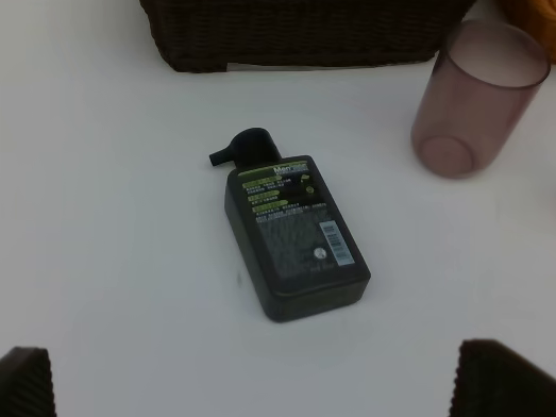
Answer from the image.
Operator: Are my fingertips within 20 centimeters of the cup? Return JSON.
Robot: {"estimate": false}
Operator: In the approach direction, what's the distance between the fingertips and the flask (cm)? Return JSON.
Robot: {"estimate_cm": 25.6}
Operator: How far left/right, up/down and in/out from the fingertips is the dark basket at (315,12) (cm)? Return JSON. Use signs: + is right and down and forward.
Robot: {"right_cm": 5.9, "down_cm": -1.9, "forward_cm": 39.9}
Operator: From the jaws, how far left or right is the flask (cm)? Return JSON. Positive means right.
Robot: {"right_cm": 3.5}
